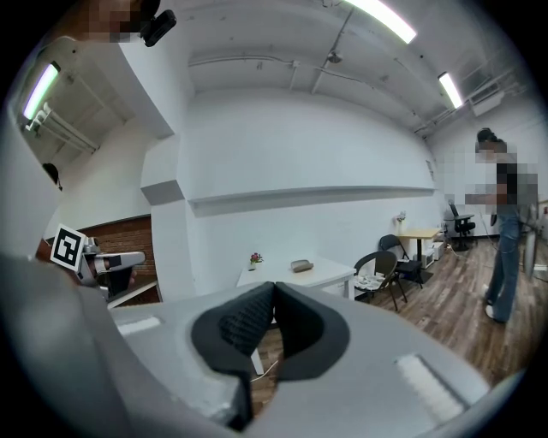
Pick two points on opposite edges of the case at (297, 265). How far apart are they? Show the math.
Physical size ≈ 17.2 cm
Edges: (290, 267), (312, 264)
Size in the image = √((312 − 290)² + (267 − 264)²) = 22 px
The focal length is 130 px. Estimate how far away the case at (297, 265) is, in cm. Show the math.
Depth = focal length × physical size / size in the image = 130 × 17.2 / 22 = 101.6 cm
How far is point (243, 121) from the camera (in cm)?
125.4
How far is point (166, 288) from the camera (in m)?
0.92
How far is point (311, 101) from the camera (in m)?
1.45
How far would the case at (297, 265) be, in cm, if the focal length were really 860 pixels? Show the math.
Depth = focal length × physical size / size in the image = 860 × 17.2 / 22 = 672.4 cm
